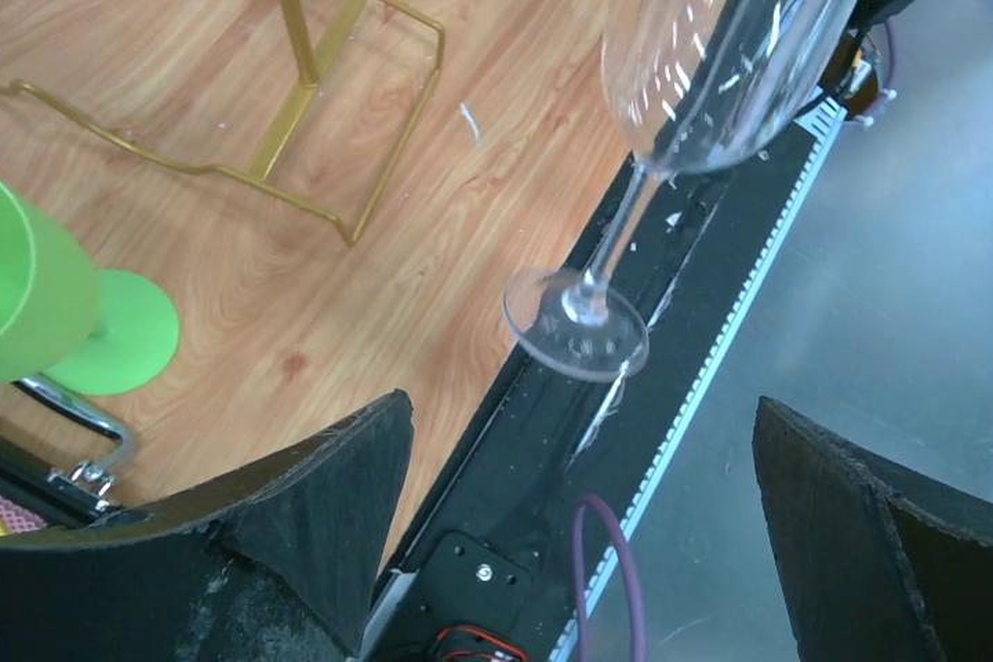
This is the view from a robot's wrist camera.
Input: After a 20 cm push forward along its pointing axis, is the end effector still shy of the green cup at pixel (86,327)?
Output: nope
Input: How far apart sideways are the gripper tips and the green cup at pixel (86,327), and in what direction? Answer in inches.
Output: left 8.4 in
